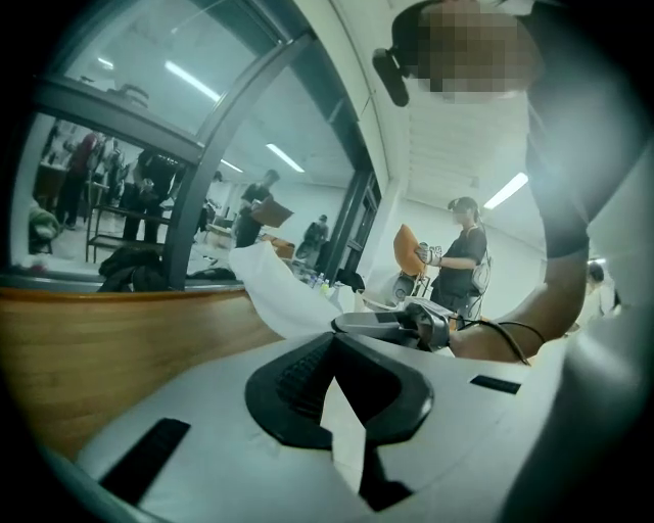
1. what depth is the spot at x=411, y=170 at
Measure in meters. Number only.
2.70
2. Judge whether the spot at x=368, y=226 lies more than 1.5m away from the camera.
yep
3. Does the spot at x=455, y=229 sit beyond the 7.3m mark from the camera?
nope
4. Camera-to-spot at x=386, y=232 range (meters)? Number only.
2.99
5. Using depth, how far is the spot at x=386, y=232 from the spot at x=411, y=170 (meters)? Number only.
1.42
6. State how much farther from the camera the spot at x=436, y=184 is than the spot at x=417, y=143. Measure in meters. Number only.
0.77
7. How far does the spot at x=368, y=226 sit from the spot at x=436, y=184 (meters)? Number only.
1.83
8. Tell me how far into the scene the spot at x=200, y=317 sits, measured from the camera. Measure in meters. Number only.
0.24
